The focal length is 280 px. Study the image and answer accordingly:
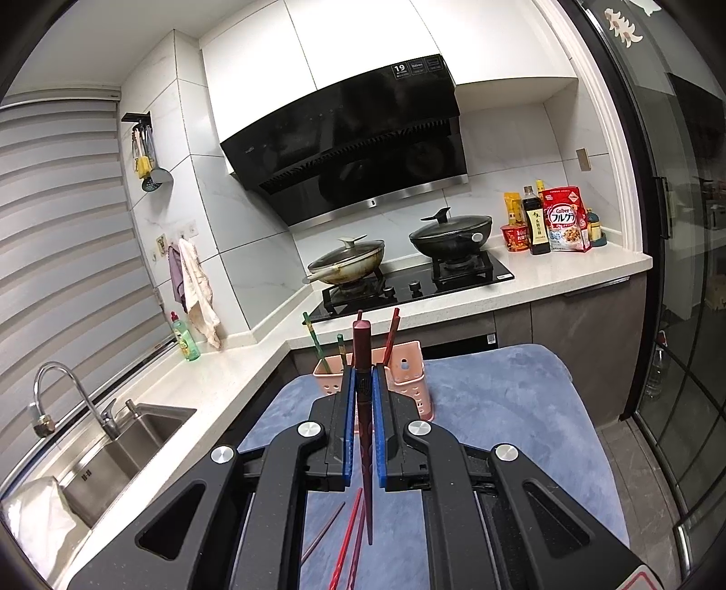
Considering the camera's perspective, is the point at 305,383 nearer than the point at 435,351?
Yes

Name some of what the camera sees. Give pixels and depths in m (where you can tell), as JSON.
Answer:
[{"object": "pink holder", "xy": [408, 372], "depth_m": 0.500}, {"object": "green soap bottle", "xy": [183, 338], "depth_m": 1.006}, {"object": "dark maroon chopstick", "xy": [363, 345], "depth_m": 0.117}, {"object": "glass door", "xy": [680, 318]}, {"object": "cereal bag", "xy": [565, 220], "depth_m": 0.836}, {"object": "sink", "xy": [113, 445]}]

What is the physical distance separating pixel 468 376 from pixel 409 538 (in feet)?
1.201

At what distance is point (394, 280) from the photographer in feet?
3.859

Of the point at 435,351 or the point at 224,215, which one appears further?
the point at 224,215

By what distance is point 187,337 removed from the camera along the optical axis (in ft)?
3.333

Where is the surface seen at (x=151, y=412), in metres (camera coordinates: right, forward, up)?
(-0.709, 0.685, -0.358)

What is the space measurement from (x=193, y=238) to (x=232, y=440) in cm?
71.3

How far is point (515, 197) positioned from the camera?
3.556ft

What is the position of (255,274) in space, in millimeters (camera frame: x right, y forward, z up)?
(-436, 1063, 123)

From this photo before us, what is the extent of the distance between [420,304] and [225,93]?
1.155 meters

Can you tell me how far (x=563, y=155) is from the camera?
0.950 m

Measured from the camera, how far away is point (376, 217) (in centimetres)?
129.7

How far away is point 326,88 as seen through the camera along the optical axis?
0.745 m

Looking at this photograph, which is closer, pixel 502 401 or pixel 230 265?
pixel 502 401

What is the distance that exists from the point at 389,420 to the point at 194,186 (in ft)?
3.435

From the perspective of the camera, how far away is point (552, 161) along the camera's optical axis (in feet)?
3.275

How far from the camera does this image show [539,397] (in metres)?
0.418
